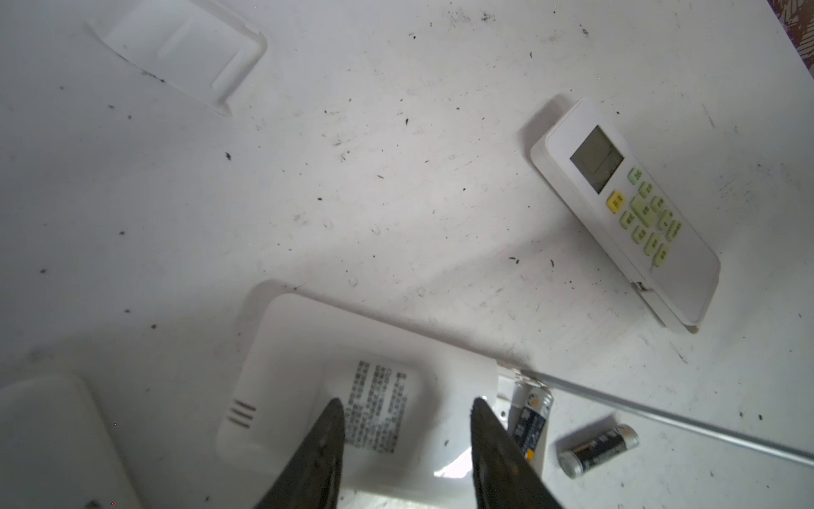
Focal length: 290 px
Q: In the camera's view, would moving the gripper a little to the left bring it sideways nearer to the white remote control?
A: no
Q: Camera's-eye view: which sideways move, left or right, would carry the gripper clear of the battery near column 617, row 440?
A: left
Q: Which way does the white remote control travel if it's shoved outward, away from the photo's middle, right or left?
A: right
